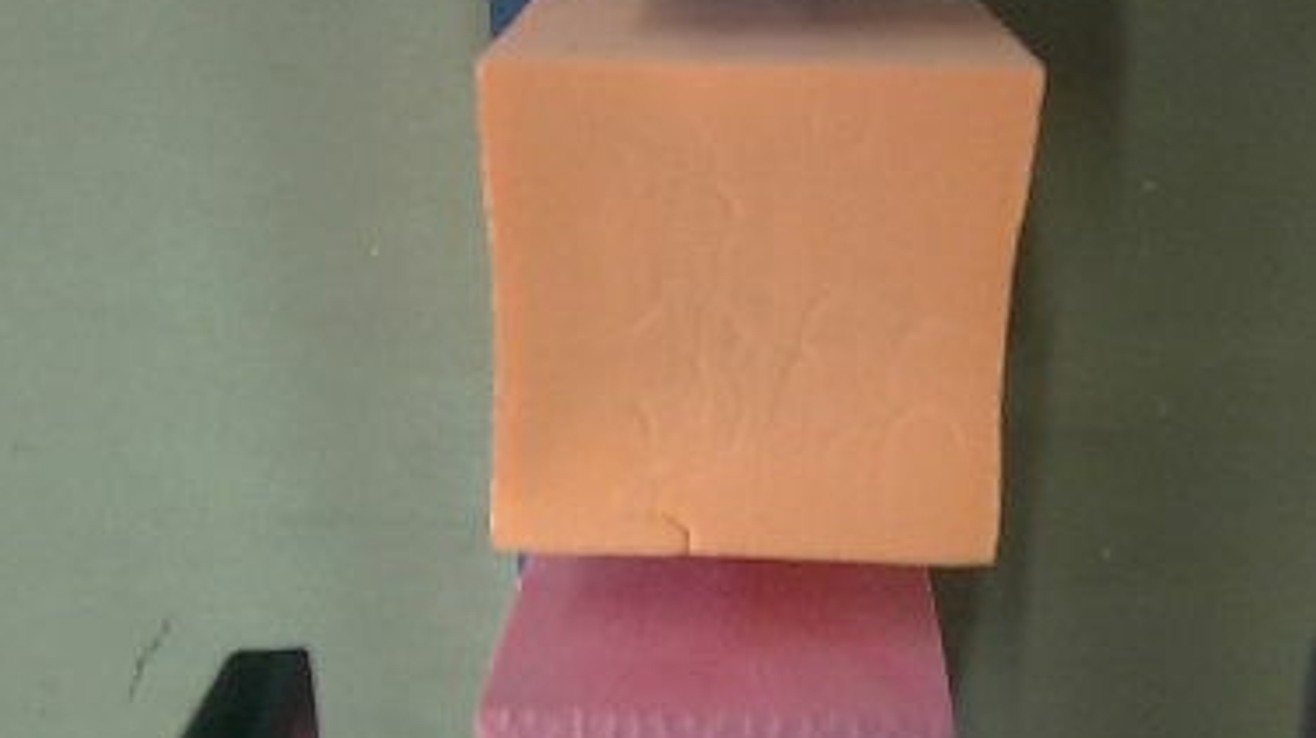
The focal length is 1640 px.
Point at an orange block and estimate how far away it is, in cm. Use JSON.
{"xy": [757, 197], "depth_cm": 18.0}
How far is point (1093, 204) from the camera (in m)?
0.24
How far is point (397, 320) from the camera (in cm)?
25.1
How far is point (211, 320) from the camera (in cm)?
25.2
